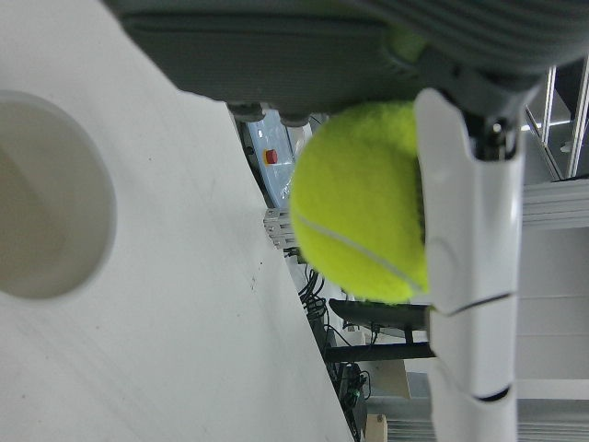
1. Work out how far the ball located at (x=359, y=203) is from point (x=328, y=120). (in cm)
About 2.4 cm.
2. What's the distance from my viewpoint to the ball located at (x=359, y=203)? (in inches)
About 4.1 in.
